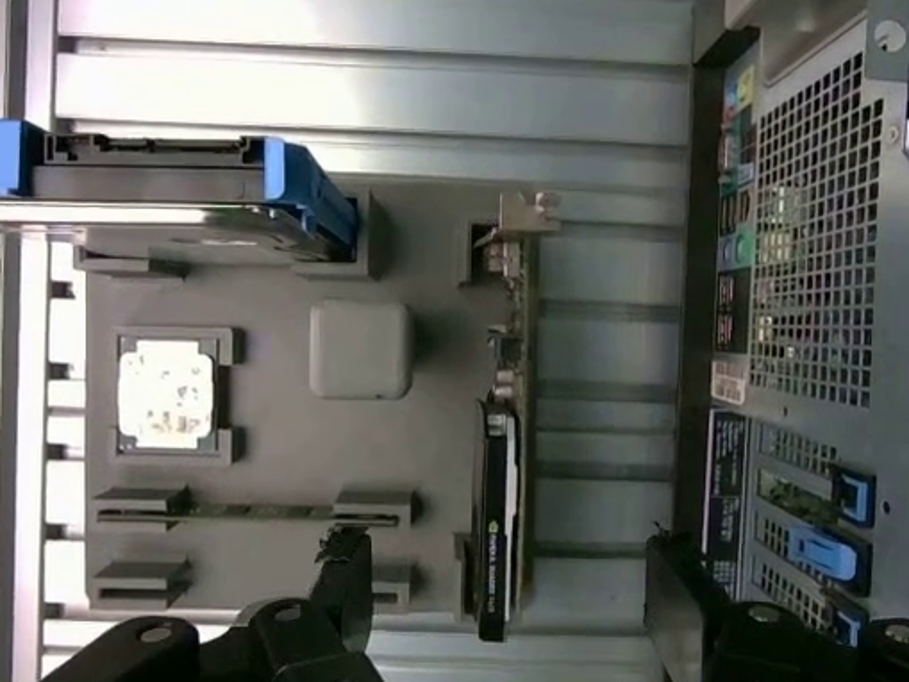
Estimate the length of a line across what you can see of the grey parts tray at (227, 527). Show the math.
True span ~ 18.8 cm
Edge pixels: (88, 398), (477, 398)
Span in the image = 477 - 88 = 389 px
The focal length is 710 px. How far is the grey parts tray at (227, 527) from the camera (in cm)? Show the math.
Distance from the camera = focal length * true span / span in the image = 710 * 18.8 / 389 = 34.3 cm
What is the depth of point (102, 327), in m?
0.337
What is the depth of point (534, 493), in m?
0.351
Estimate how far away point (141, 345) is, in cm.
32.4
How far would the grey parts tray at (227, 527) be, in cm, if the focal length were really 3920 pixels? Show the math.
Distance from the camera = focal length * true span / span in the image = 3920 * 18.8 / 389 = 189.4 cm
